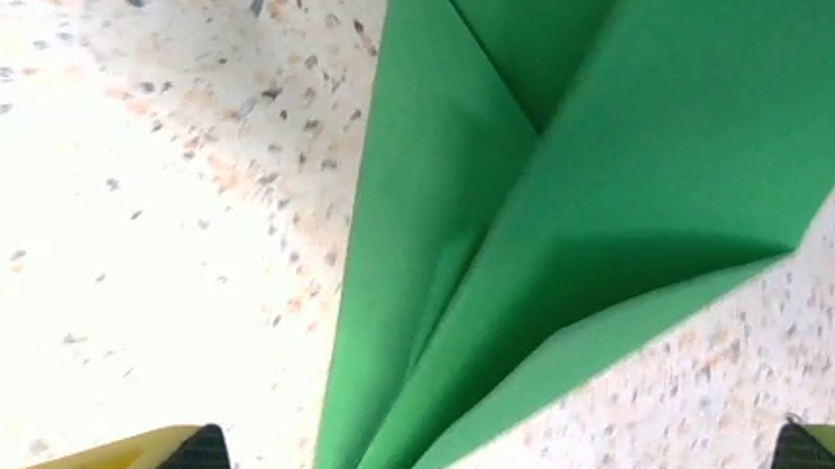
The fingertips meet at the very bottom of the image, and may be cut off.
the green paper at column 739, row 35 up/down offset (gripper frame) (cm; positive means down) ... -4
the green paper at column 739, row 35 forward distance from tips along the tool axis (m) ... 0.06
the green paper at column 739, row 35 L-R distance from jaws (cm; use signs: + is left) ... -4
